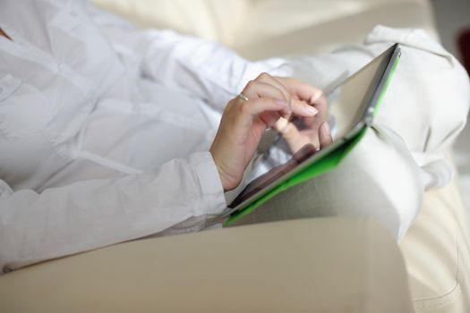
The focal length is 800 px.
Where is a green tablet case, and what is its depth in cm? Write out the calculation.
Position in the image: (315, 166)
Edges: (226, 225), (397, 63)
Span in the image = √((397 - 226)² + (225 - 63)²) = 236 px
Real span ≈ 23.2 cm
Distance from the camera = focal length · real span / span in the image = 800 · 23.2 / 236 = 78.6 cm
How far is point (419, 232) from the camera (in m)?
1.00
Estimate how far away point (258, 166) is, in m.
1.01
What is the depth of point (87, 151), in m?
1.06
